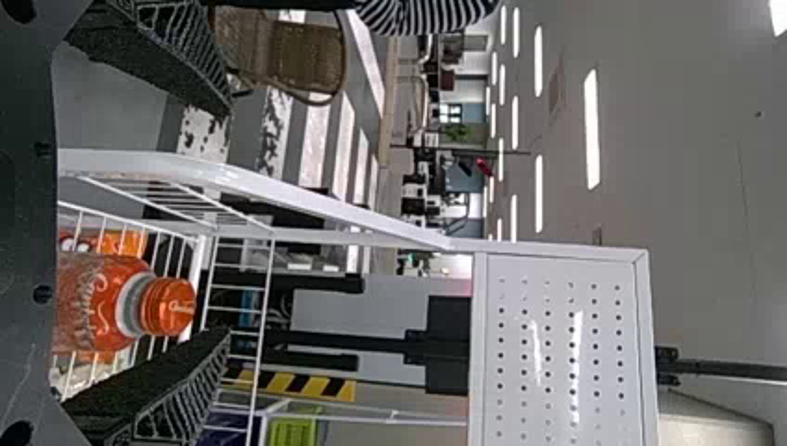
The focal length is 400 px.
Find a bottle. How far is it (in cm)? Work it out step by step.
Location: (121, 303)
Edges: (123, 257), (123, 348)
Apparent size = 348 - 257 = 91 px
Actual size ≈ 5.9 cm
Depth = focal length · actual size / apparent size = 400 · 5.9 / 91 = 25.9 cm
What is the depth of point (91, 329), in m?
0.24
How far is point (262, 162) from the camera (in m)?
2.59
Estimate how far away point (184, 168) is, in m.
0.25
